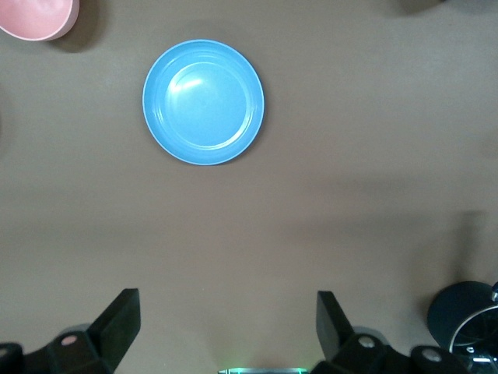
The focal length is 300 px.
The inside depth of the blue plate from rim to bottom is 0.012 m.
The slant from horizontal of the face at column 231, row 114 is 3°.
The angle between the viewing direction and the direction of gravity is 13°.
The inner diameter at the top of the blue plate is 0.184 m.
